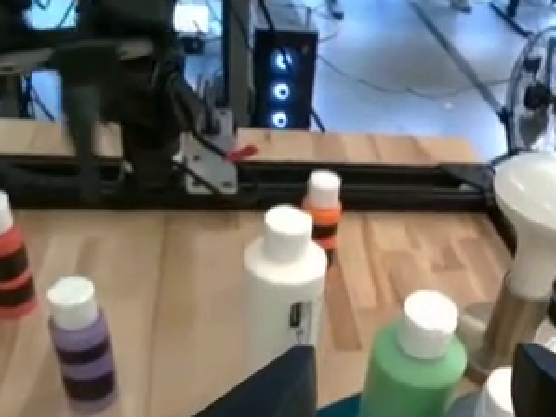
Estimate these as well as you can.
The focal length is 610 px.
Width-wise, the white cap located at [430, 308] comes in at 2.5 centimetres.
